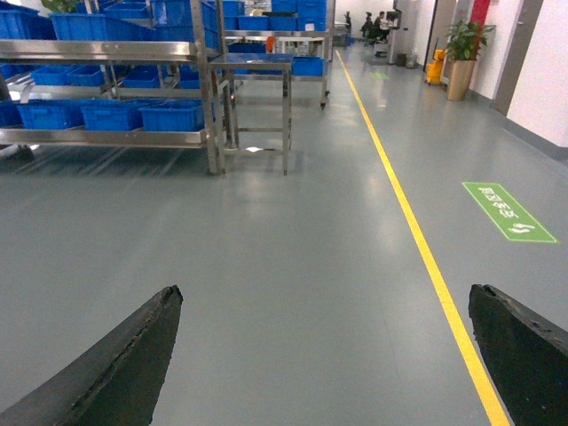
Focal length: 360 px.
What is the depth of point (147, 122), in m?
2.358
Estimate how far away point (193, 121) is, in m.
2.397
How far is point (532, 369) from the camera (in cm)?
7.7
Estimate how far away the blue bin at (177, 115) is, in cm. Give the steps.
Actual size: about 39.2 cm
Edge pixels: (142, 115), (202, 115)
Size in pixels = 202 - 142 = 60 px
Depth = focal length * actual size / size in pixels = 360 * 39.2 / 60 = 235.2 cm
